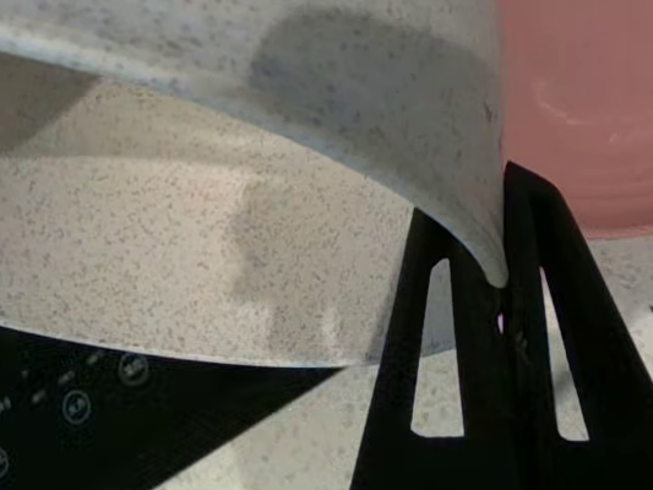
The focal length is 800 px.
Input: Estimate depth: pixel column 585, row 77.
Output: 0.246 meters
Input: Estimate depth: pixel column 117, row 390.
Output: 0.302 meters
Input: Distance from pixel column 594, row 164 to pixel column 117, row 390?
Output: 0.190 meters
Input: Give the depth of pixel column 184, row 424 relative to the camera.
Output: 0.292 meters
